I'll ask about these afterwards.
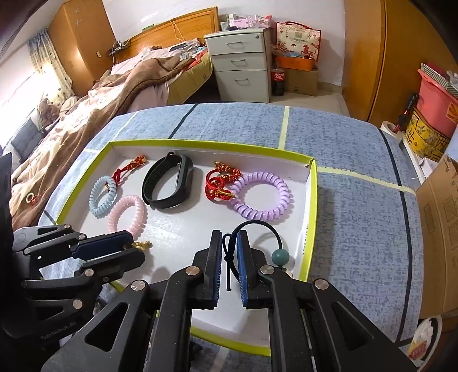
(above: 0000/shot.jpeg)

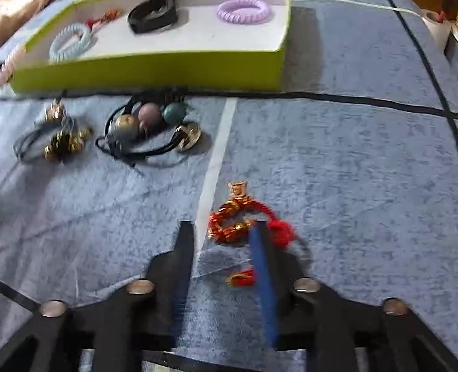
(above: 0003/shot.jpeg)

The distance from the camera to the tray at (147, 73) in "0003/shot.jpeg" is 0.190 meters.
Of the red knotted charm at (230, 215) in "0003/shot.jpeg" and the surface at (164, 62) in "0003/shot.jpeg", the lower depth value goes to the red knotted charm at (230, 215) in "0003/shot.jpeg".
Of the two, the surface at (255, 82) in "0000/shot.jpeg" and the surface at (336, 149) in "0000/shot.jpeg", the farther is the surface at (255, 82) in "0000/shot.jpeg".
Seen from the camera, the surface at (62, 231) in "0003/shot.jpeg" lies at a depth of 0.149 meters.
